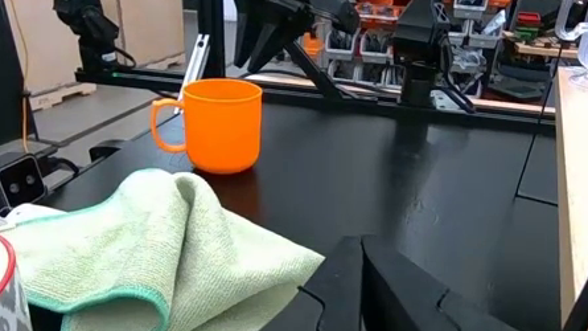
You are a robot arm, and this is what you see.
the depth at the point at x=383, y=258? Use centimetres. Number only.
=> 8.7
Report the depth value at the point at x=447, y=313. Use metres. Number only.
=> 0.063
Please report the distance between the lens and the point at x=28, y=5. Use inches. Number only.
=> 107.4
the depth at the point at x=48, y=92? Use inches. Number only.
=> 116.9
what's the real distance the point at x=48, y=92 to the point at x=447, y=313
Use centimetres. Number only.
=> 339.1
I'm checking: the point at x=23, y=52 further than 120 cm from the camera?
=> yes
